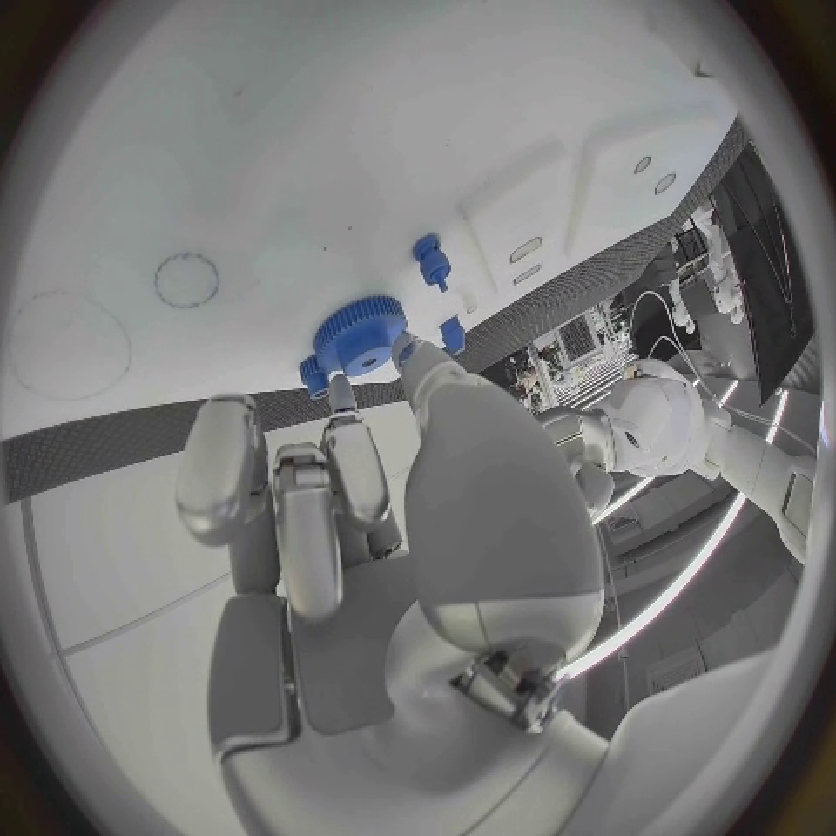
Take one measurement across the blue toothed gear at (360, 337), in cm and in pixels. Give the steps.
Real size ≈ 5.8 cm
Edges: (316, 359), (405, 315)
Size in pixels = √((405 - 316)² + (359 - 315)²) = 99 px
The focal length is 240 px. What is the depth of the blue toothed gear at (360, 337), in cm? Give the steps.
Depth = focal length · real size / size in pixels = 240 · 5.8 / 99 = 14.1 cm
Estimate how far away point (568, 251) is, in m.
0.154
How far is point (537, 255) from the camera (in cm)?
14.5
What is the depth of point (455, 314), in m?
0.208
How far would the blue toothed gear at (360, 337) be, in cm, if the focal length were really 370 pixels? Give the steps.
Depth = focal length · real size / size in pixels = 370 · 5.8 / 99 = 21.7 cm
